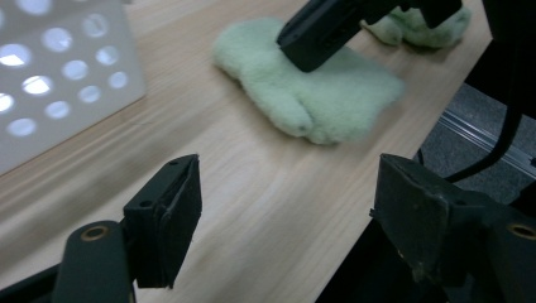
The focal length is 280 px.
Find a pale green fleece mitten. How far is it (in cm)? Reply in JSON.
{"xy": [322, 104], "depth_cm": 15.0}
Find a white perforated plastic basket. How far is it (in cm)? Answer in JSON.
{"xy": [71, 78], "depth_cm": 11.8}
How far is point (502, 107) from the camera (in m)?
1.179
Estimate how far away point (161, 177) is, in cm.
7.9
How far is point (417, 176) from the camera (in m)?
0.079
